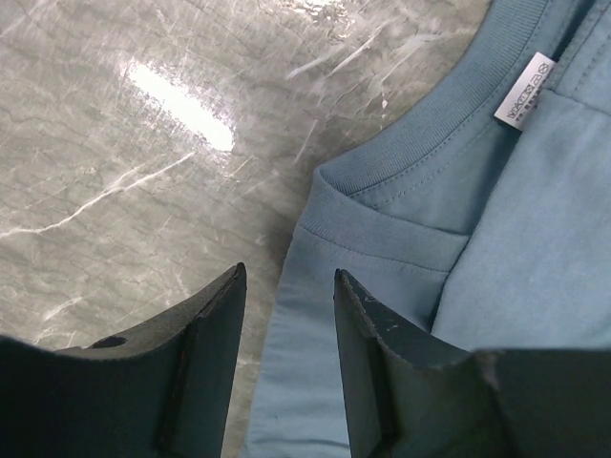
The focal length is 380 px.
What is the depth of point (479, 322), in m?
0.186
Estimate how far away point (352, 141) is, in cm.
15.4
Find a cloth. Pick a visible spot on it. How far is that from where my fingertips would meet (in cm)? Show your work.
Where the fingertips would meet: at (289, 276), depth: about 14.9 cm
Cloth: at (395, 205), depth: about 16.3 cm
Forward = object depth - fingertip depth = 16.3 - 14.9 = 1.4 cm
Right of the fingertips: about 4.6 cm
Down from the fingertips: about -2.9 cm
Straight-line distance = sqrt(forward^2 + right^2 + down^2) = sqrt(1.4^2 + 4.6^2 + (-2.9)^2) = 5.6 cm
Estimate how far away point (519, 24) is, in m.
0.133
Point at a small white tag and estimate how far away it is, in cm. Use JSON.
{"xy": [518, 104], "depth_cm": 13.8}
